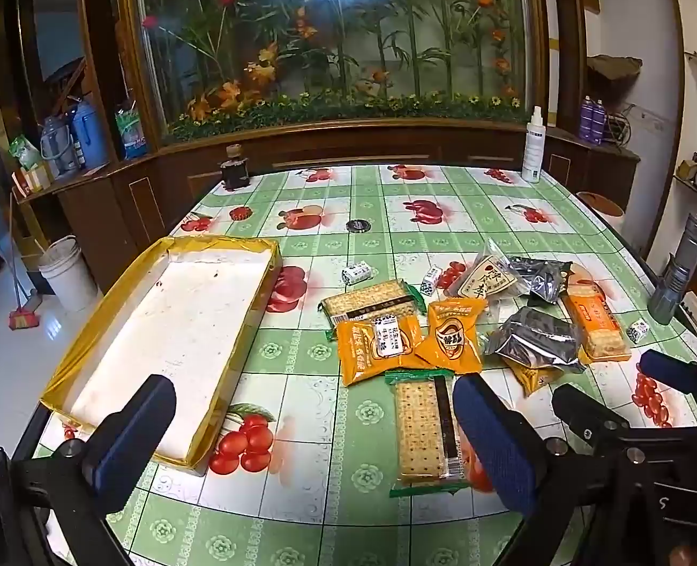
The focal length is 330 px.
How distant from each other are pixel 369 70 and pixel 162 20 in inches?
37.98

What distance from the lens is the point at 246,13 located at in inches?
38.24

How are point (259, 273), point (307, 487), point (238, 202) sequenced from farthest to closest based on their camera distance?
point (238, 202)
point (259, 273)
point (307, 487)

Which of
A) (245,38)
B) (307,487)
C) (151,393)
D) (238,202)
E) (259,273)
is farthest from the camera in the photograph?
(245,38)

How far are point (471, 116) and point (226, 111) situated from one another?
1.072 metres

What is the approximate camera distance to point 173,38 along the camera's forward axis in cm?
100.1

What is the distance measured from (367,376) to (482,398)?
0.614 ft

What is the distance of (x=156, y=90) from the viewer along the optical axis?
114.1cm

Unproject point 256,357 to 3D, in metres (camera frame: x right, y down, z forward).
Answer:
(-0.089, 0.074, 0.309)

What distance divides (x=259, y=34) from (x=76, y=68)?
128.7 centimetres

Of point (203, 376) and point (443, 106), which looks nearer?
point (203, 376)

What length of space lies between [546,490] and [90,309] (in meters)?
2.119

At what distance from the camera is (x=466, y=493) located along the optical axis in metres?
0.195

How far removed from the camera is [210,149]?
126.8 centimetres

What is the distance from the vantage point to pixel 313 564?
159mm

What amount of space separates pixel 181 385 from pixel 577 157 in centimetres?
165.5

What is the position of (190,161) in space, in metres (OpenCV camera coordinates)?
(-0.698, -0.552, 1.295)

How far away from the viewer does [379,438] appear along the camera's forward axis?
0.784ft

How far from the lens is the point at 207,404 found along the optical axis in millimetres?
263

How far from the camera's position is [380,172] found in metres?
0.687

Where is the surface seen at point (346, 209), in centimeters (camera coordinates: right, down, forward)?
(-0.3, -12.5, 55.4)

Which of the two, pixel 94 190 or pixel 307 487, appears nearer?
pixel 307 487

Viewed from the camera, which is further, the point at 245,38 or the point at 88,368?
the point at 245,38
